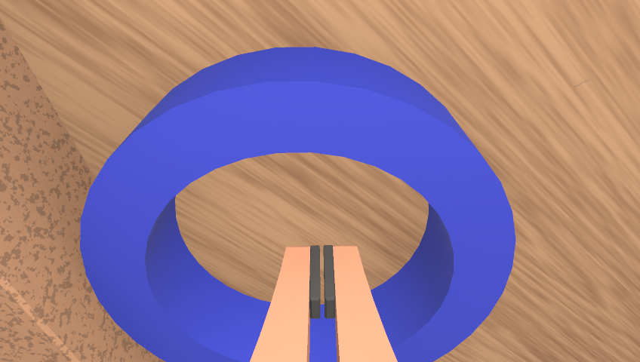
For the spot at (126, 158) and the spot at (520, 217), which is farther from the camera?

the spot at (520, 217)

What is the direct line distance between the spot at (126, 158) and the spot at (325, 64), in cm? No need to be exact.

4 cm

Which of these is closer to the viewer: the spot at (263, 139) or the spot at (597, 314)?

the spot at (263, 139)

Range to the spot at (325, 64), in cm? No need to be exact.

8 cm

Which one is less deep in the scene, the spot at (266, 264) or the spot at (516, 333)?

the spot at (266, 264)

